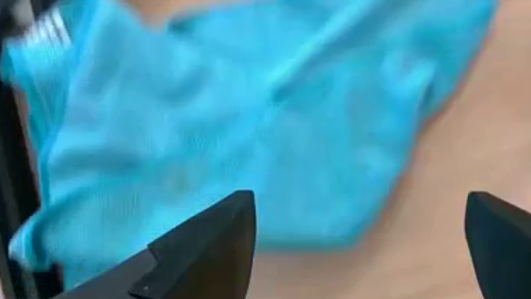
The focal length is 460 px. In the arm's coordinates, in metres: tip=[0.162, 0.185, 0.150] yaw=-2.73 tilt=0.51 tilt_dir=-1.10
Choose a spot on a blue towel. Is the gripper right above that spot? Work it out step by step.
Blue towel: pixel (270, 97)
Where the gripper would land: (353, 212)
Gap right in the picture ≈ -0.047 m
Gap up in the picture ≈ 0.065 m
Picture right, in the arm's axes = (cos(yaw), sin(yaw)) = (cos(-2.73), sin(-2.73)) = (-0.916, -0.400)
Picture up, in the arm's axes = (-sin(yaw), cos(yaw)) = (0.400, -0.916)
Move = gap right × picture right + gap up × picture up = -0.047 × (-0.916, -0.400) + 0.065 × (0.400, -0.916) = (0.069, -0.041) m
Goal = tip + move = (0.162, 0.185) + (0.069, -0.041) = (0.231, 0.144) m
Distance to move = √(0.069² + (-0.041)²) = 0.080 m
Lined up (within 0.02 m)? 0.080 ≥ 0.02, so no
